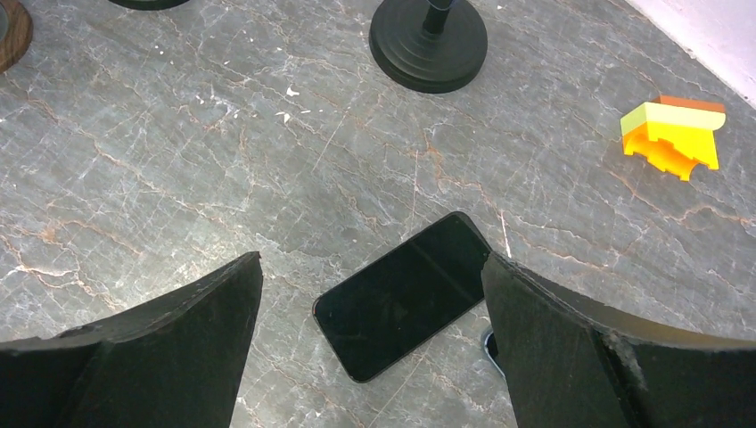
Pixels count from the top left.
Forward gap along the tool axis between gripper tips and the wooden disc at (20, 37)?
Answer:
~233 millimeters
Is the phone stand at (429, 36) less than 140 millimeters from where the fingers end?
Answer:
no
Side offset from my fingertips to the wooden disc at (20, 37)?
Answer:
293 millimeters left
